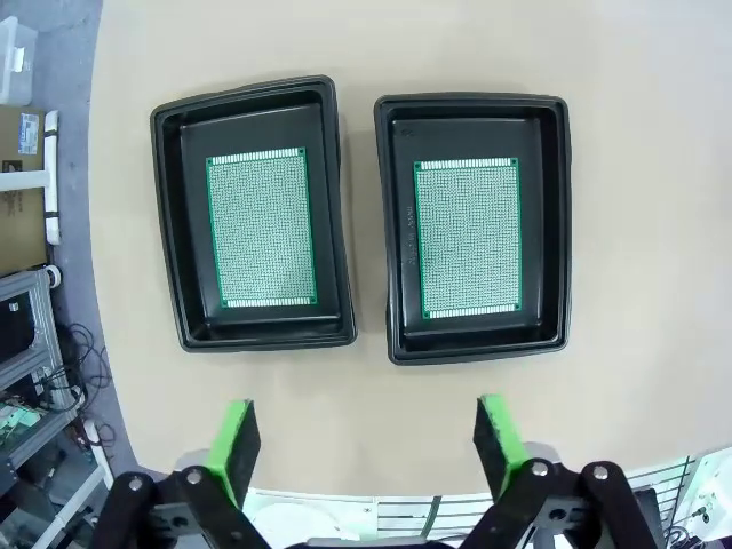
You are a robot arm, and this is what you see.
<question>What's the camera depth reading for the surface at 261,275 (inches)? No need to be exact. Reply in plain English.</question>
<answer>From the lens, the surface at 261,275 is about 12 inches away.</answer>
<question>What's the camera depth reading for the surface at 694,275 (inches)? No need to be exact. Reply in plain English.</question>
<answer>From the lens, the surface at 694,275 is about 12 inches away.</answer>
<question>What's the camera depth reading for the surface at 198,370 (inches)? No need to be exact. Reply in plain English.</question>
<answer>From the lens, the surface at 198,370 is about 13 inches away.</answer>
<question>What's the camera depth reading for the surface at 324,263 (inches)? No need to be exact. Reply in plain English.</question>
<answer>From the lens, the surface at 324,263 is about 12 inches away.</answer>
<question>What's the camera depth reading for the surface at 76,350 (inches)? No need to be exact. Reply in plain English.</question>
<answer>From the lens, the surface at 76,350 is about 52 inches away.</answer>
